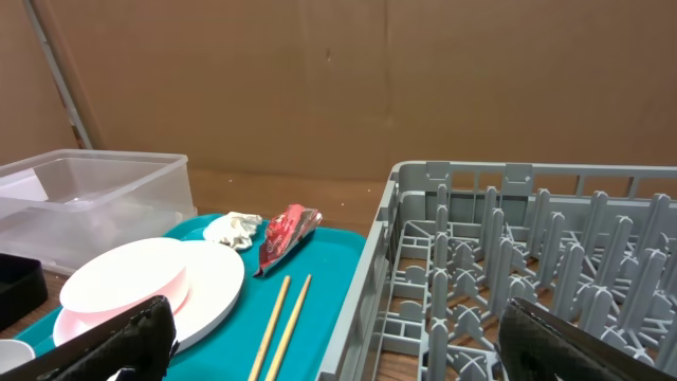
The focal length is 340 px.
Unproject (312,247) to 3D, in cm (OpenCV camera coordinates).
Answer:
(-3.0, 7.7, 45.7)

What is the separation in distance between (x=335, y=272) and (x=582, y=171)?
306 millimetres

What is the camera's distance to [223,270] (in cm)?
39.4

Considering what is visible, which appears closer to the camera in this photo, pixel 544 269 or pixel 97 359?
pixel 97 359

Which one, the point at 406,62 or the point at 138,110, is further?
the point at 138,110

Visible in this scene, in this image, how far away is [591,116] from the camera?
487 mm

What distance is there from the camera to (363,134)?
621mm

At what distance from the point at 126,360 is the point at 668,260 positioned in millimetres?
458

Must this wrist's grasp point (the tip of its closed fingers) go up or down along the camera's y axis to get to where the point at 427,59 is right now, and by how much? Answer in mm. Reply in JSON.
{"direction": "up", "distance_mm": 236}

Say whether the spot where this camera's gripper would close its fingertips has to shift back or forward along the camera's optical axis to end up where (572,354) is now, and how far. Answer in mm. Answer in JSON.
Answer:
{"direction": "back", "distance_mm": 28}

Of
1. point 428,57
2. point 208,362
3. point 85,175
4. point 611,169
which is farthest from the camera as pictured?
point 85,175

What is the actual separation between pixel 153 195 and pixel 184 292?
0.182 metres

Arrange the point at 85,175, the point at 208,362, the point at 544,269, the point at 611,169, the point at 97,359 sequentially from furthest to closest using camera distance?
the point at 85,175 > the point at 611,169 > the point at 544,269 > the point at 208,362 > the point at 97,359

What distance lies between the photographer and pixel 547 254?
341mm

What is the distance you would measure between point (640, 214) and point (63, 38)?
43.95 inches

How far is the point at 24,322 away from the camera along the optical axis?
373 millimetres

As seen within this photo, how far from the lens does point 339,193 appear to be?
2.016 ft

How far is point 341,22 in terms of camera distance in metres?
0.554

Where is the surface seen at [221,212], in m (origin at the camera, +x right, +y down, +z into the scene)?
(-0.193, 0.039, 0.583)

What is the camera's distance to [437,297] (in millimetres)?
265

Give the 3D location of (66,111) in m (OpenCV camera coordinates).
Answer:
(-0.731, -0.210, 0.922)

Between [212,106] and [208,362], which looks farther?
[212,106]

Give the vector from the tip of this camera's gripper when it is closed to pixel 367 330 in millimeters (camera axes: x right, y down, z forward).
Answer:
(24, 69, 157)

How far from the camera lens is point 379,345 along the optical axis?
29.1cm

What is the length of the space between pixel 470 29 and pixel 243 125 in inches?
17.68

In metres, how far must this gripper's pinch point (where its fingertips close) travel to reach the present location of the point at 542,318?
0.051

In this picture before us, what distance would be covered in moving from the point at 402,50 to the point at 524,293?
1.282 ft
